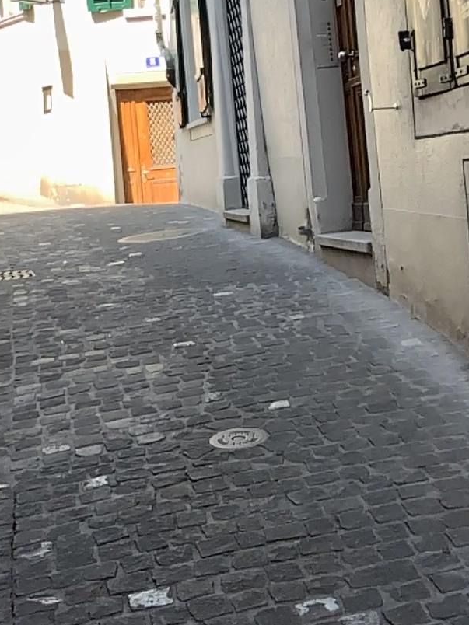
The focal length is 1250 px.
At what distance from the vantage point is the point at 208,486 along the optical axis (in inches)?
146

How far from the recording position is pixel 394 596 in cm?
288

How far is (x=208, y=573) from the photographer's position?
123 inches

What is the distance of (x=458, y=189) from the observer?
4.60m

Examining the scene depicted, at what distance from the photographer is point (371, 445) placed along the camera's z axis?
152 inches

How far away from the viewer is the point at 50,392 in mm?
4803
